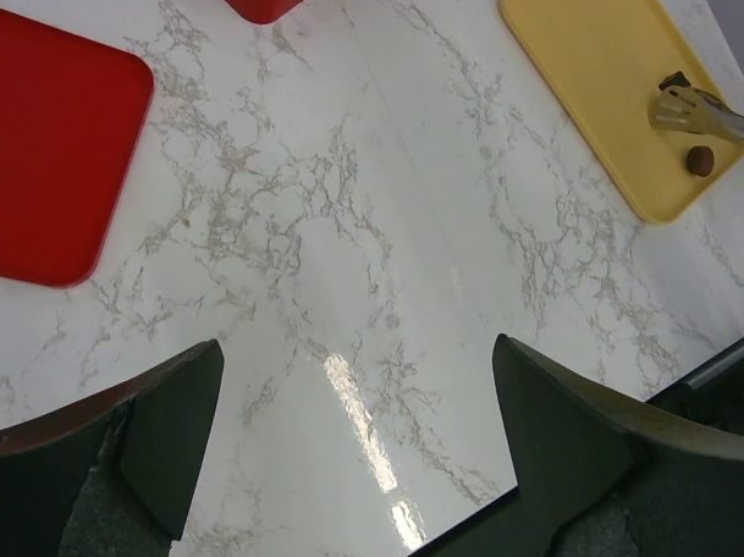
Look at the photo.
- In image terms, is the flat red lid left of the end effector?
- yes
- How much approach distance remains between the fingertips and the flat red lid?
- 19.5 centimetres
